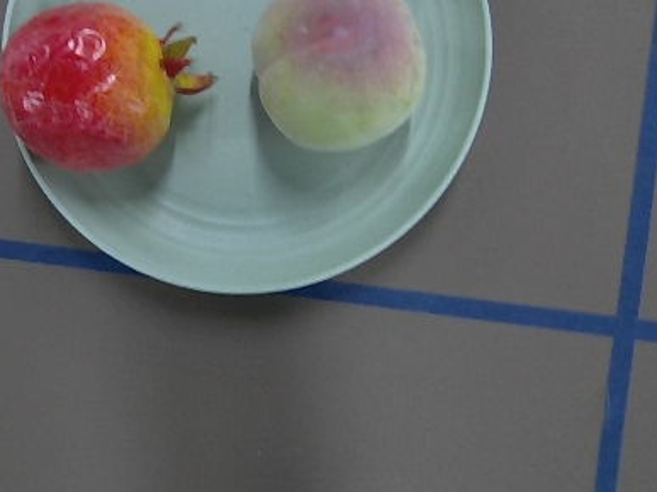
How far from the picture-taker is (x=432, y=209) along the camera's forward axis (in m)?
0.392

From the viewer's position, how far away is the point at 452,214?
39.2cm

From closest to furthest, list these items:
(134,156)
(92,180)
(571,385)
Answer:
(134,156), (92,180), (571,385)

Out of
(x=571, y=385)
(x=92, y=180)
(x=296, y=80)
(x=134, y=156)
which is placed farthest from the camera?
(x=571, y=385)

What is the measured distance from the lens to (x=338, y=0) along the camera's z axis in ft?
1.027

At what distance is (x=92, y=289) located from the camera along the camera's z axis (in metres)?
0.393

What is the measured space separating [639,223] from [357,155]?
13.9 centimetres

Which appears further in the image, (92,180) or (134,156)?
(92,180)

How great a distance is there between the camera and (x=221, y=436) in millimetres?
397

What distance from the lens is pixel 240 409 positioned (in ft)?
1.301

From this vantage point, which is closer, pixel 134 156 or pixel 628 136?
pixel 134 156

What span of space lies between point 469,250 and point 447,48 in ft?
0.323

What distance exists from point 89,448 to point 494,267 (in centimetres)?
22.3

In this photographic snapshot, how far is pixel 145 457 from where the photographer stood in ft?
1.304

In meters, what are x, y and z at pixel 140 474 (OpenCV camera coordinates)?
(-0.095, 0.115, 0.398)

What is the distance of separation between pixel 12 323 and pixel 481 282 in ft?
0.778

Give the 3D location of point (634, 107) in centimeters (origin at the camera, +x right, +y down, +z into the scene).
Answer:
(14.7, -6.7, 38.9)

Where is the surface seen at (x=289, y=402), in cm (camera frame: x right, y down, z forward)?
(-2.0, 7.8, 39.6)

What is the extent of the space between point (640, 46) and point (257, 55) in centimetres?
18.9

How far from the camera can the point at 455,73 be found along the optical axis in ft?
1.213

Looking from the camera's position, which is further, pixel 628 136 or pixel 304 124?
pixel 628 136

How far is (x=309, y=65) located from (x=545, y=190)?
0.472ft

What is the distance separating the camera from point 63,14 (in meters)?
0.320
